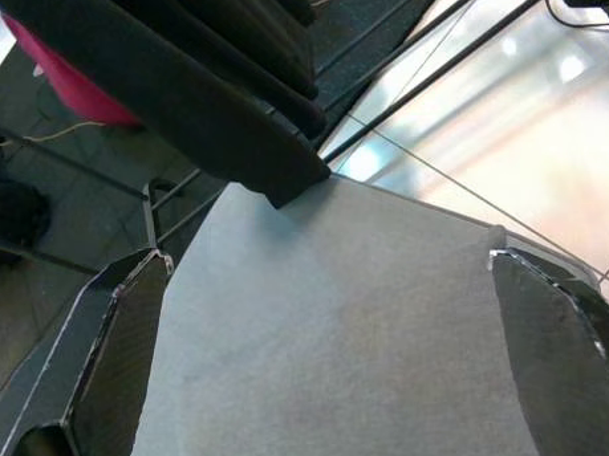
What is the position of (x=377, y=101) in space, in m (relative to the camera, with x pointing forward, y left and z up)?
(1.193, -0.161, 0.282)

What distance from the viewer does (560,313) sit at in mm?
83

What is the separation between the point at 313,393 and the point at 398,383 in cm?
8.3

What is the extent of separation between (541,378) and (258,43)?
646 mm

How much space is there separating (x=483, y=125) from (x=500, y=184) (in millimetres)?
132

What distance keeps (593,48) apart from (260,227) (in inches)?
26.64

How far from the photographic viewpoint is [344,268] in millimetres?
670

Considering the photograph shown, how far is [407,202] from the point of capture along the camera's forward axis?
0.666 meters

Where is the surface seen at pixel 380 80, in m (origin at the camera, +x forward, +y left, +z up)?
(1.217, -0.171, 0.336)

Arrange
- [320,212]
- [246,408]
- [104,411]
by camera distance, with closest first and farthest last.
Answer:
[104,411]
[246,408]
[320,212]

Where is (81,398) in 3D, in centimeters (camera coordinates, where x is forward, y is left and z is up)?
(7.0, 2.9, -2.2)

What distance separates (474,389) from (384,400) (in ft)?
0.242

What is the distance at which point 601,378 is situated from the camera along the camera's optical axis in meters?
0.072

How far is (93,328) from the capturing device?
7.7cm

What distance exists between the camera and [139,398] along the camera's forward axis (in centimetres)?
9.3

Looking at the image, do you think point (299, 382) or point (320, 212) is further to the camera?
point (320, 212)

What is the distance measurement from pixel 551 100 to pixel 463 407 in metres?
0.722

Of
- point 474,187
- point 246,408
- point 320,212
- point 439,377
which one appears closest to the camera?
point 439,377

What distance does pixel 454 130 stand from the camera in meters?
1.058

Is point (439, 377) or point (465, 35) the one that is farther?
point (465, 35)

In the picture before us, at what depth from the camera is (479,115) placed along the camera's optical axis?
3.401 ft

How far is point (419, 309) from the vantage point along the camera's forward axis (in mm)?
474
